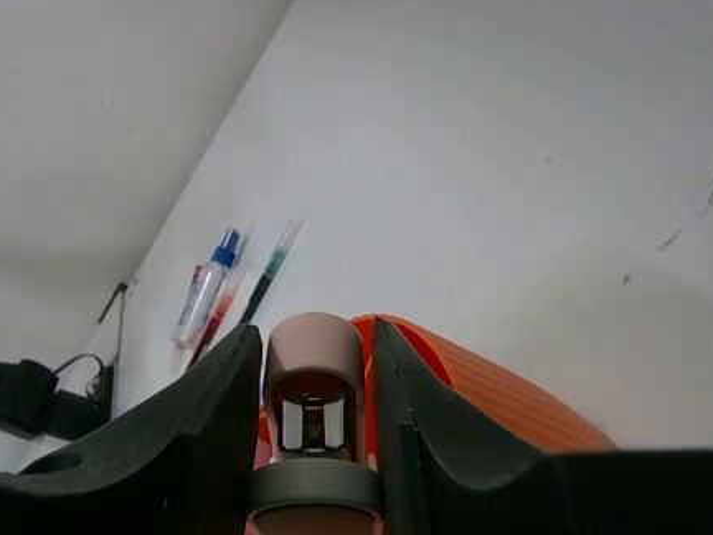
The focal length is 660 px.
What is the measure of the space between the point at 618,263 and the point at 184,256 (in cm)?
68.6

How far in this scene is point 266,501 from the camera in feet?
0.356

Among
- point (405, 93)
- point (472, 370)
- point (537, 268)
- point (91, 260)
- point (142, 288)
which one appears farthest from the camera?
point (91, 260)

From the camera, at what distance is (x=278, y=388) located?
0.130 m

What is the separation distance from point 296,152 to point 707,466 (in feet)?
2.148

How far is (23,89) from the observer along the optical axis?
0.959 m

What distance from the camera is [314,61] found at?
2.471 ft

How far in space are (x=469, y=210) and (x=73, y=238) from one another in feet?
2.898

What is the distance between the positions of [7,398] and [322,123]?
0.530 m

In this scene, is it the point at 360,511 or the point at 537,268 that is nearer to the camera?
the point at 360,511

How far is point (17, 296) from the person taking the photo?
3.613 ft

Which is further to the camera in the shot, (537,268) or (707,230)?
(537,268)

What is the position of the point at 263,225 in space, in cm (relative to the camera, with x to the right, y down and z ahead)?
(-9.5, -4.3, 66.5)

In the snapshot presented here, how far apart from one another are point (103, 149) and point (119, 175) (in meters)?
0.049

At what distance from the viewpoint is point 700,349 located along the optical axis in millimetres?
232

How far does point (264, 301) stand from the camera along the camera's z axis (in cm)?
57.9

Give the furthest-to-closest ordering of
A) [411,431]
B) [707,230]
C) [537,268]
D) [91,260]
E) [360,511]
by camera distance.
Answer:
[91,260]
[537,268]
[707,230]
[360,511]
[411,431]

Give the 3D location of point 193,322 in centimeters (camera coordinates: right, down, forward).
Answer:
(-16.3, 5.5, 65.4)

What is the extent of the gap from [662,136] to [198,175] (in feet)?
2.663

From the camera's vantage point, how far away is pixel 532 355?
11.63 inches

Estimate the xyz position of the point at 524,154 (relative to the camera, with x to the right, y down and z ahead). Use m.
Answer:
(0.092, -0.062, 0.359)

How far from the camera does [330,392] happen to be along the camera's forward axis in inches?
5.06

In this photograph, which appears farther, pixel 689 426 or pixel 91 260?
pixel 91 260
